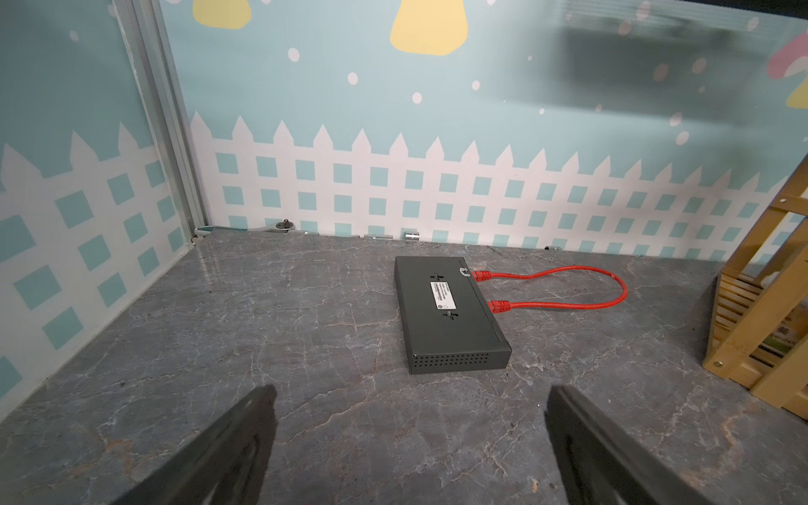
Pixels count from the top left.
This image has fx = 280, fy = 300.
Question: sideways offset the black box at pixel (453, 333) vs gripper
(in cm)
Answer: right by 4.5 cm

Question: what is distance of the black box to the camera
(in cm)
Answer: approximately 28.1 cm

